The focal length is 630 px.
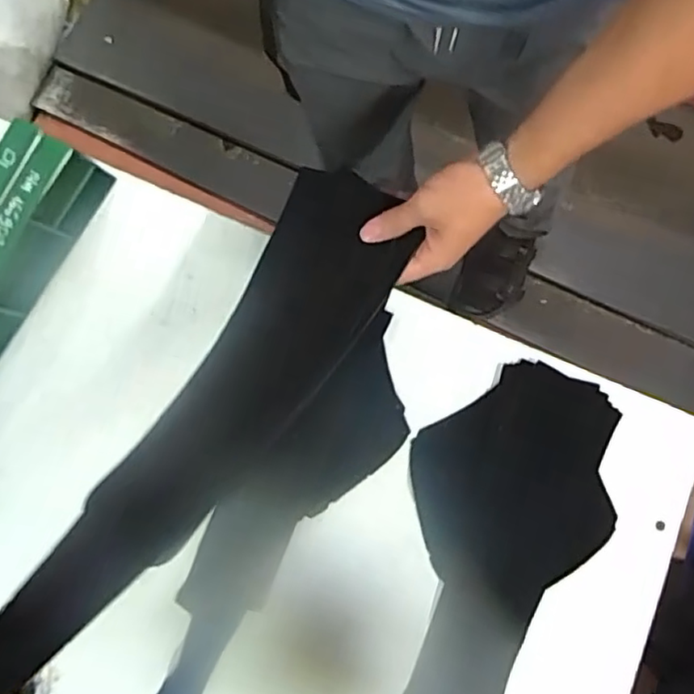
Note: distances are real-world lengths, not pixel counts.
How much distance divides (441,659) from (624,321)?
0.900m

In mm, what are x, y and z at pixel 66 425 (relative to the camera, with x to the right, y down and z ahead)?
(-288, 77, 683)

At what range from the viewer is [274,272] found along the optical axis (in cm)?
52.7

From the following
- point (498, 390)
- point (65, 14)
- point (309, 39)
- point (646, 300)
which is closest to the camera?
point (309, 39)

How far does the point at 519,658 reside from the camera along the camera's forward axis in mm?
634

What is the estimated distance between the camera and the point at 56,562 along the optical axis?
39.5 centimetres

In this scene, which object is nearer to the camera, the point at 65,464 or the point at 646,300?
the point at 65,464

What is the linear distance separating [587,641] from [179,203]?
0.615 m

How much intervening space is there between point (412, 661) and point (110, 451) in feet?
1.187

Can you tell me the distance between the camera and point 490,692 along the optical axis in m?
0.631

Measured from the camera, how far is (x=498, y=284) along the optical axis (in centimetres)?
124.6

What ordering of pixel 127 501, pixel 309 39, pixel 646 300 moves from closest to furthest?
pixel 127 501 → pixel 309 39 → pixel 646 300

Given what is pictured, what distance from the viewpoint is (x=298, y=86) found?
0.693 meters

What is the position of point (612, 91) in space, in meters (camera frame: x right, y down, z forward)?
(0.171, -0.165, 0.382)

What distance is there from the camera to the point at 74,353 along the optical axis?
0.696m

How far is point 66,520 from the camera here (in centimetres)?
67.2

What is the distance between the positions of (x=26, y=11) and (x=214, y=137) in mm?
480

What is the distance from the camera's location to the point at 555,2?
493 millimetres

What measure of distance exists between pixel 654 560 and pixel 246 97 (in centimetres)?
119.9

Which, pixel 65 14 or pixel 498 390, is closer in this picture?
pixel 498 390

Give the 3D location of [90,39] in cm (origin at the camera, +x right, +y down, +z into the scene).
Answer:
(-58.4, -70.3, 139.7)

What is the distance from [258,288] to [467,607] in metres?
0.366

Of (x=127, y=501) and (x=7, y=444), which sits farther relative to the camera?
(x=7, y=444)
